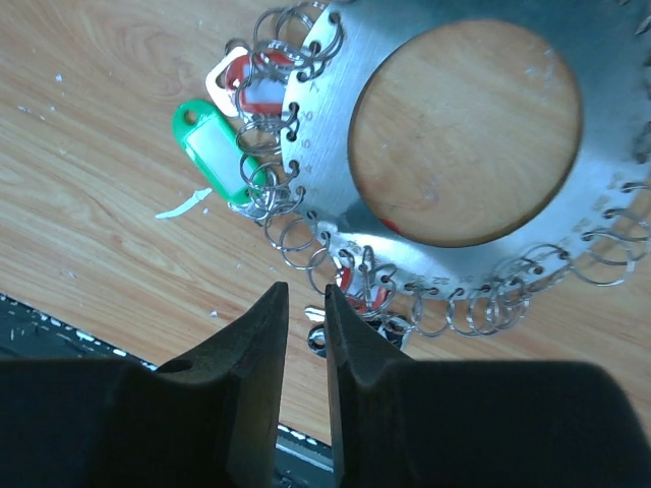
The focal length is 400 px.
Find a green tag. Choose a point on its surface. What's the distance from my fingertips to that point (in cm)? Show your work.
Where the fingertips would meet: at (305, 293), depth ≈ 14.9 cm
Green tag: at (204, 134), depth ≈ 16.5 cm
Forward = object depth − fingertip depth = 16.5 − 14.9 = 1.6 cm
Right of the fingertips ≈ -4.3 cm
Down from the fingertips ≈ -6.4 cm
Total distance = √(forward² + right² + down²) = √(1.6² + (-4.3)² + (-6.4)²) = 7.9 cm
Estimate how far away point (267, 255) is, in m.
0.19
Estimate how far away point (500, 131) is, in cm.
15.1
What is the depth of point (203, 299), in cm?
21.0
